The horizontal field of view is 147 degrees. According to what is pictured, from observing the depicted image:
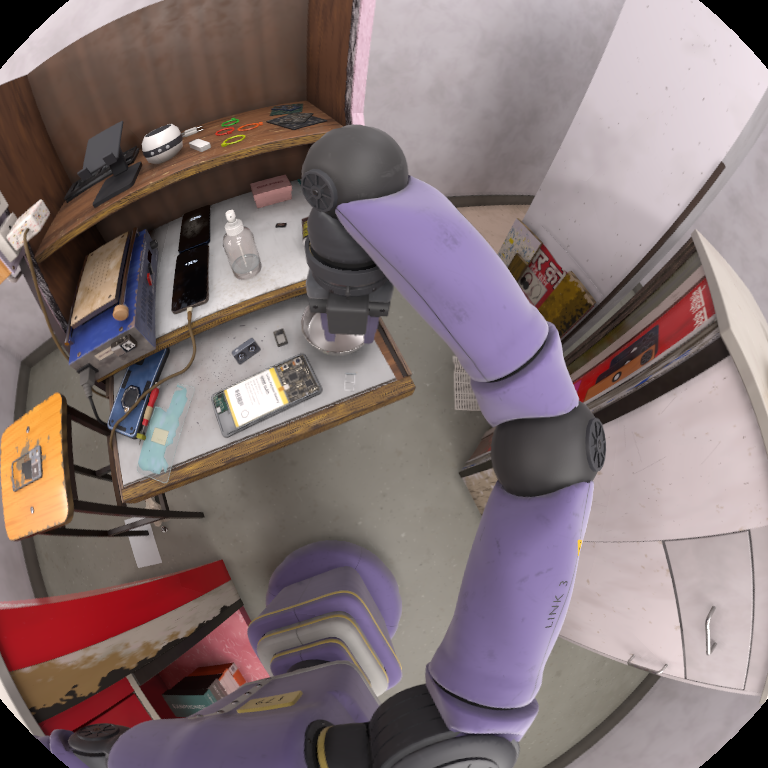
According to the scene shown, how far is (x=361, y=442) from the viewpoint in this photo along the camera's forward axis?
1103 mm

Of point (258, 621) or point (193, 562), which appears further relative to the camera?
point (193, 562)

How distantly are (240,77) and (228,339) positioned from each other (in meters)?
0.526

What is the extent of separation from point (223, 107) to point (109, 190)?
0.292 meters

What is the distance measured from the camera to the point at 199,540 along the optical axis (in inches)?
34.24

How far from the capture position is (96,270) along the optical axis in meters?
0.322

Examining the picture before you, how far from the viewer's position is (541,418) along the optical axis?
163 mm

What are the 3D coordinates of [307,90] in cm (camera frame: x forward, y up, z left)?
(38.6, 59.9, 15.6)

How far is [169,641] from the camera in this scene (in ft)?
1.182

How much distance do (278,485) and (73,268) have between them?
0.927m

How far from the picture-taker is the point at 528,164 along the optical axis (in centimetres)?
159.4

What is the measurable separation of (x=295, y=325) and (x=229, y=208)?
14.57 inches

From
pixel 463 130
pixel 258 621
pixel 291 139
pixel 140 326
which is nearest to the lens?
pixel 291 139

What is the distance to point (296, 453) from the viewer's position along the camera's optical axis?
105.8 centimetres

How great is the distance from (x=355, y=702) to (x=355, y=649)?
0.775 feet

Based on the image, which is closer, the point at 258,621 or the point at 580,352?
the point at 258,621

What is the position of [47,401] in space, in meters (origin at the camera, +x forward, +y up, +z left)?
(0.363, -0.039, 0.758)

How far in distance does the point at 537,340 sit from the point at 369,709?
412 millimetres

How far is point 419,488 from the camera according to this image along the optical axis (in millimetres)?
1056

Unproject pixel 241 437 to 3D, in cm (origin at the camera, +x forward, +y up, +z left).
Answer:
(38.4, -7.5, 20.0)

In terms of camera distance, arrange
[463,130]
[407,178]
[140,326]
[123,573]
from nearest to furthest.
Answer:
[407,178] < [140,326] < [123,573] < [463,130]

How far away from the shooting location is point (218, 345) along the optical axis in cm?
43.6
